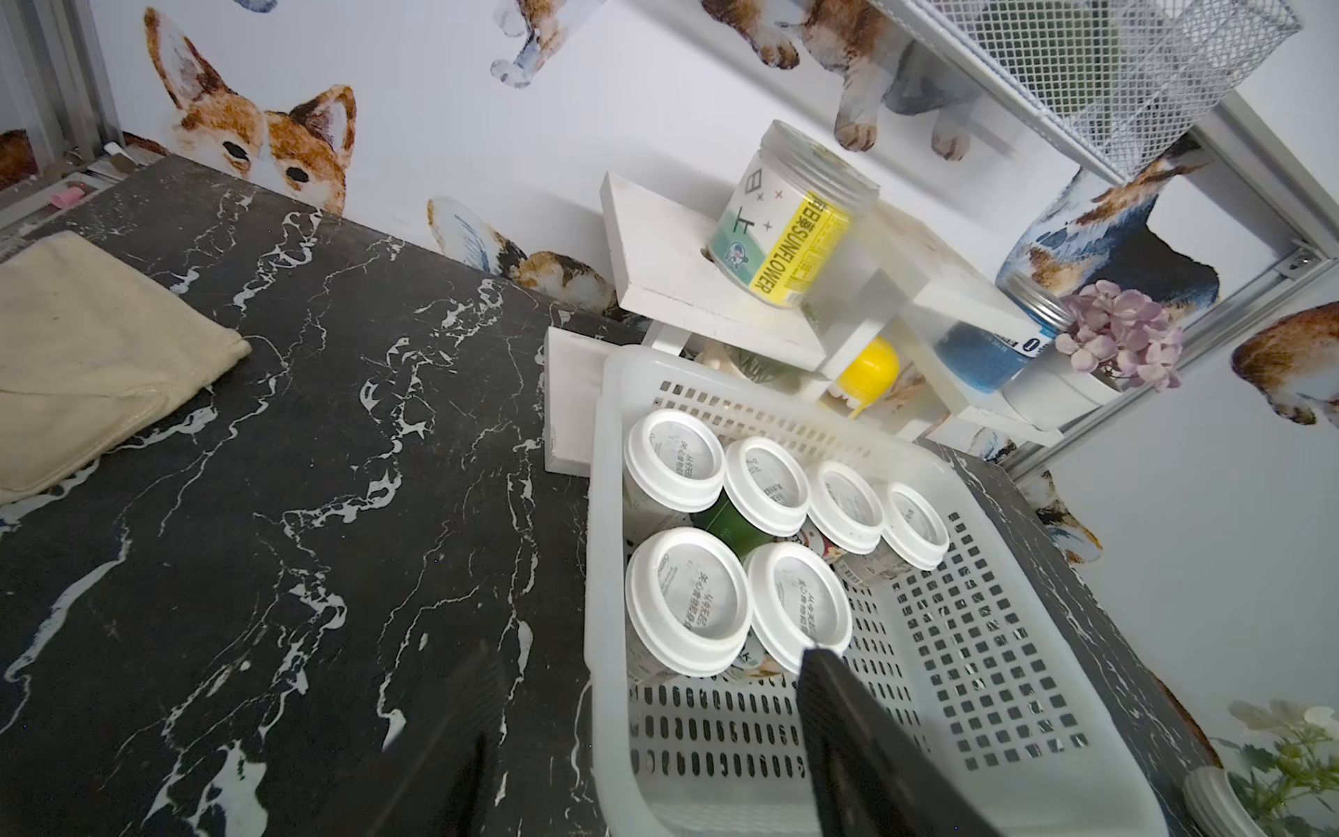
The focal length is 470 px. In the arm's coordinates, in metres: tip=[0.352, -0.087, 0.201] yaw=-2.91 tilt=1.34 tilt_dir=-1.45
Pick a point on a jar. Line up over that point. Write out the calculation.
Jar: pixel (790, 226)
Where the gripper would land: (466, 836)
Gap right in the picture ≈ 0.084 m
Gap up in the picture ≈ 0.256 m
Picture right, in the arm's axes = (cos(yaw), sin(yaw)) = (cos(-2.91), sin(-2.91)) = (-0.973, -0.230)
Picture up, in the arm's axes = (-sin(yaw), cos(yaw)) = (0.230, -0.973)
Move = gap right × picture right + gap up × picture up = 0.084 × (-0.973, -0.230) + 0.256 × (0.230, -0.973) = (-0.023, -0.268) m
Goal = tip + move = (0.352, -0.087) + (-0.023, -0.268) = (0.329, -0.355) m
Length of the move = √((-0.023)² + (-0.268)²) = 0.269 m
Lined up already (within 0.02 m)? 0.269 ≥ 0.02, so no
